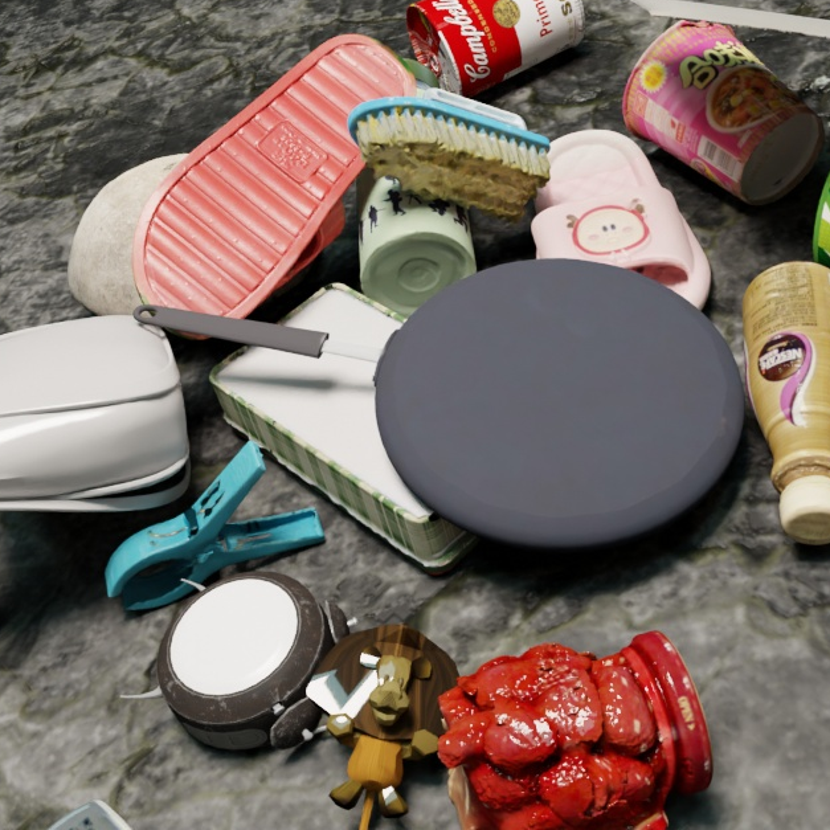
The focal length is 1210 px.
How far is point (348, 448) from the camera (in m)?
0.695
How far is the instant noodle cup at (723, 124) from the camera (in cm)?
81.1
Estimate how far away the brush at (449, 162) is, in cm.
77.6
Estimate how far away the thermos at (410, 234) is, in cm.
86.4
